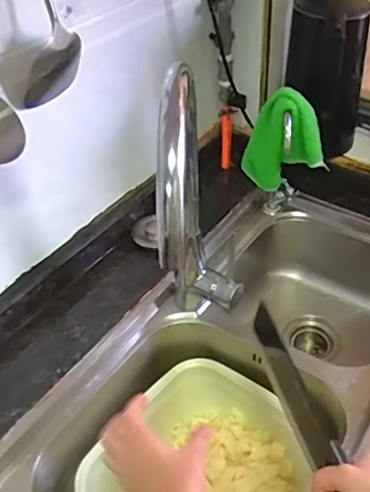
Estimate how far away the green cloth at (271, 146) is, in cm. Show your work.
Endpoints: (278, 88), (278, 188)
True span ≈ 15.8 cm
Span in pixels = 188 - 88 = 100 px
Focal length ≈ 520 px
Distance from the camera = focal length * true span / span in pixels = 520 * 15.8 / 100 = 82.2 cm
